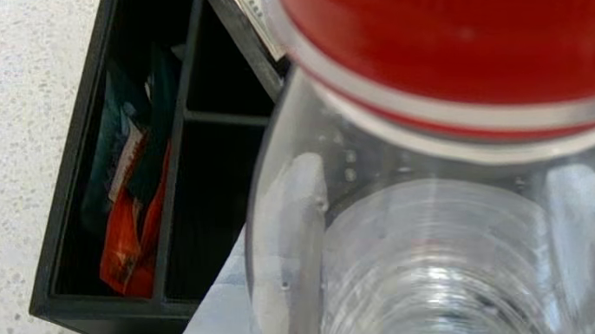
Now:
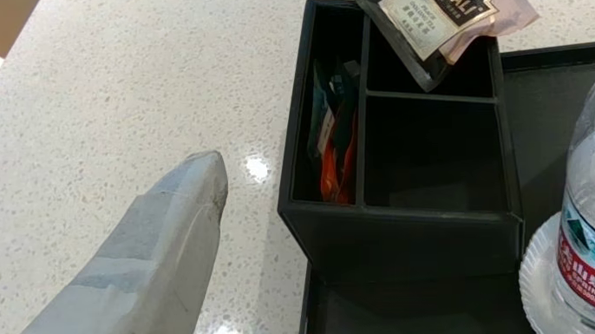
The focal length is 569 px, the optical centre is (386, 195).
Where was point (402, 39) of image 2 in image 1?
[247, 27]
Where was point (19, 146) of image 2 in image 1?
out of view
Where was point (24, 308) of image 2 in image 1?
out of view
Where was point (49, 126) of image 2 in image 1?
out of view
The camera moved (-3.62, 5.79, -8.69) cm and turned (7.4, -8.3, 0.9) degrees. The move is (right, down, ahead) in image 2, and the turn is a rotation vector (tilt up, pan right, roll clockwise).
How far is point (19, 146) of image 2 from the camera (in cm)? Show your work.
Same point in image 1: out of view, so can't triangulate
Depth by eye: about 51.4 cm
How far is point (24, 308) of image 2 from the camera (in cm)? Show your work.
Same point in image 1: out of view, so can't triangulate
Depth by eye: about 40.4 cm
